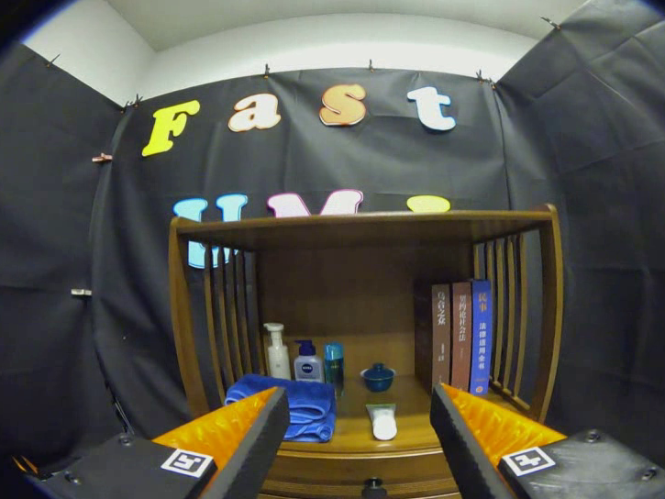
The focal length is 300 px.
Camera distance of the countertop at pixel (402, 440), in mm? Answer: I'd estimate 359 mm.
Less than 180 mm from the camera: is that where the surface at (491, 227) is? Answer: No.
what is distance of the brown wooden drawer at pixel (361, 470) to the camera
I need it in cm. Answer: Roughly 32.4 cm from the viewpoint.
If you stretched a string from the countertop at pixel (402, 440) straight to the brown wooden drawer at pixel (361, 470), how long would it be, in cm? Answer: Straight line: 8.3 cm.
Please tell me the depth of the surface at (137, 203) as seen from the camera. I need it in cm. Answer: Its depth is about 111.5 cm.
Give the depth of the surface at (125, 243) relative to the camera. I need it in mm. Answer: About 1083 mm.
